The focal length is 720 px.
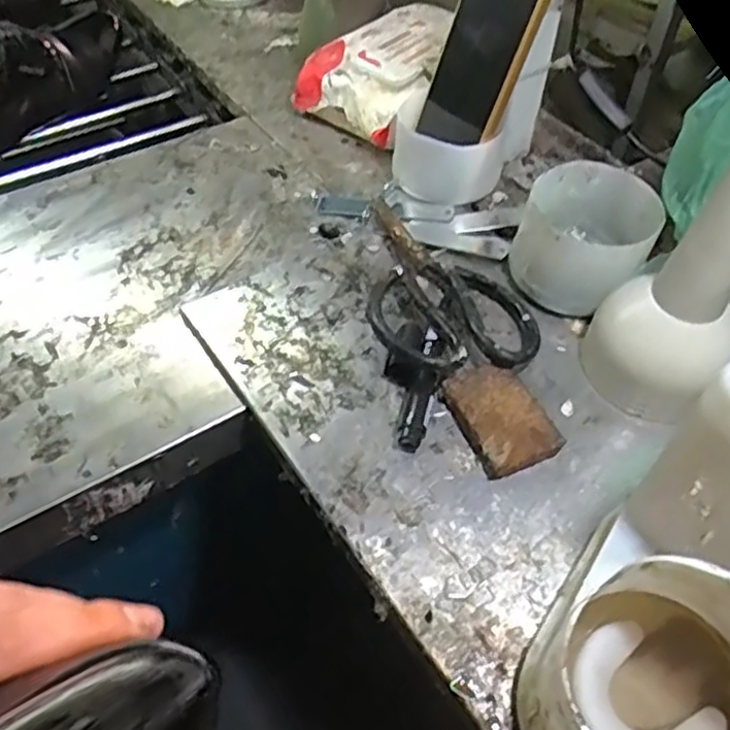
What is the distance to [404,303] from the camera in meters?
0.50

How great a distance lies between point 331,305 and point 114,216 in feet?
0.66

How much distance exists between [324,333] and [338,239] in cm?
9.5

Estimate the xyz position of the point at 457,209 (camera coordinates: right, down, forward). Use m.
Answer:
(0.073, -0.122, 0.566)

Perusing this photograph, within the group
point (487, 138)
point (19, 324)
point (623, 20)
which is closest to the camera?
point (19, 324)

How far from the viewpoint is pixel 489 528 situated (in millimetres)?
399

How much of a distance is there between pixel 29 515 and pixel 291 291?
21.9 cm

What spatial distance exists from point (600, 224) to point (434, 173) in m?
0.13

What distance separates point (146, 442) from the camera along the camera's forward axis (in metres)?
0.43

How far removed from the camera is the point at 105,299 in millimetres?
507

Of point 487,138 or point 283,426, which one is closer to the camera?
point 283,426

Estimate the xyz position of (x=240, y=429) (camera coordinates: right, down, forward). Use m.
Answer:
(-0.079, 0.041, 0.455)

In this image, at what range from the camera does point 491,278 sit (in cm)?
51.4

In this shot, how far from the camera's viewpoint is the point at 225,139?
0.64 meters

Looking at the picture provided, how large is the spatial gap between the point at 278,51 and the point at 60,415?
479mm

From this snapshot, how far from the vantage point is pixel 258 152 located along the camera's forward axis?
62.7 cm

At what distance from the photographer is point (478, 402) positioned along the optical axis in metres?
0.44

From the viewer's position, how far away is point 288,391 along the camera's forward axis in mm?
454

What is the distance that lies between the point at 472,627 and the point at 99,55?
698mm

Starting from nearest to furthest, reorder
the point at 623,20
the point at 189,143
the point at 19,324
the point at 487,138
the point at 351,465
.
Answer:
the point at 351,465
the point at 19,324
the point at 487,138
the point at 189,143
the point at 623,20

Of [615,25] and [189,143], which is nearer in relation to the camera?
[189,143]

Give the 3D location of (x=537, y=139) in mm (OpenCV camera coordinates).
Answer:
(153, -199, 634)

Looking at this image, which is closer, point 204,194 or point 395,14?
point 204,194
